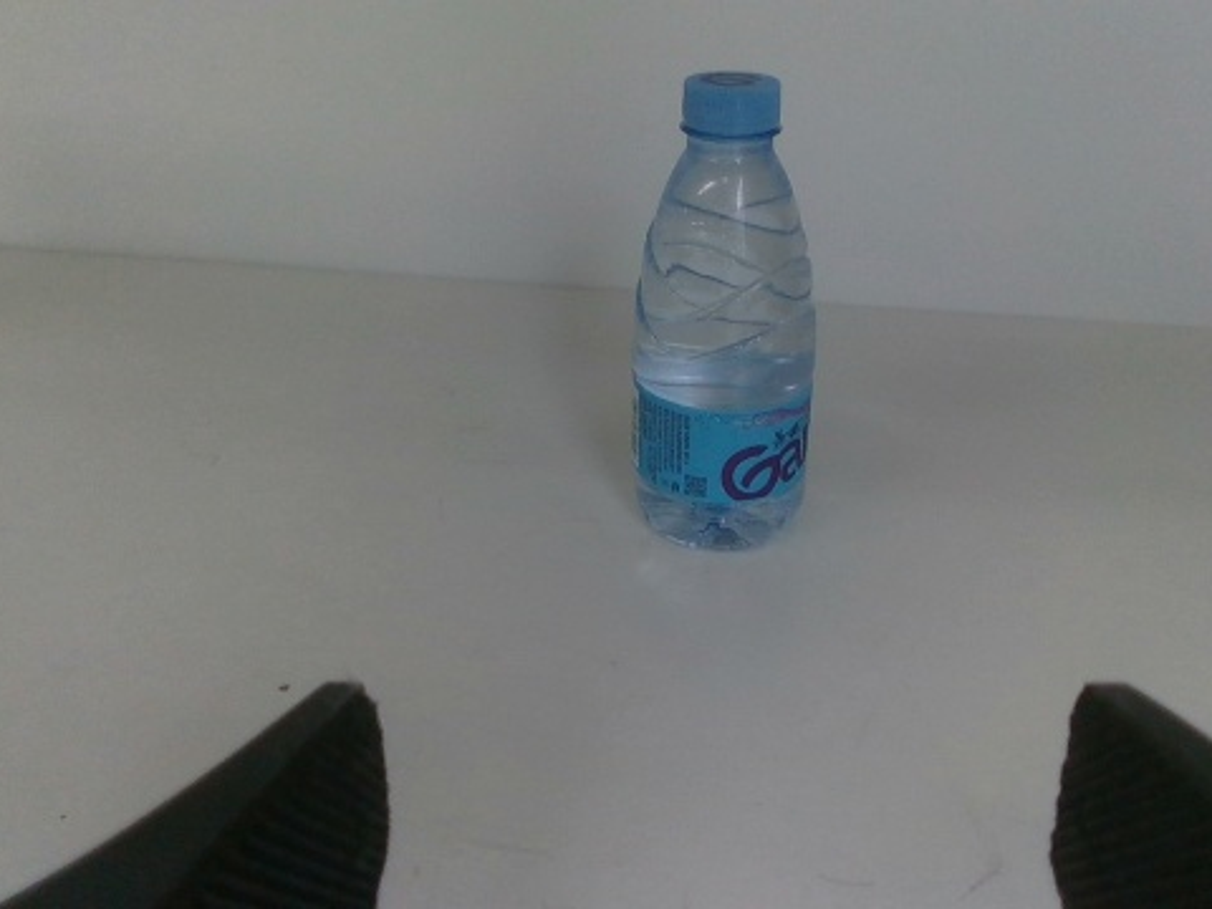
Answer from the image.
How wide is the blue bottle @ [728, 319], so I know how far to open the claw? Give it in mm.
62 mm
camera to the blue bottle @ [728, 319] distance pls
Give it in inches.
14.9 in
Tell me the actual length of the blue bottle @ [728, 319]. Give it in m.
0.166 m
